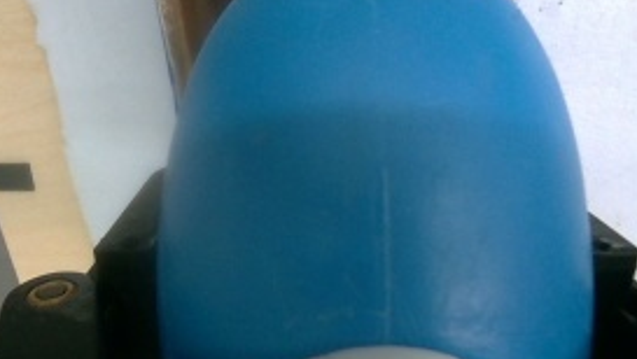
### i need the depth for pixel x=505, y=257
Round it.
7 cm

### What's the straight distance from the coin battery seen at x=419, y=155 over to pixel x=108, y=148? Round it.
I don't see a coin battery.

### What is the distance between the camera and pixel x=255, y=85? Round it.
7 cm

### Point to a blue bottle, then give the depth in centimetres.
x=374, y=206, 6 cm

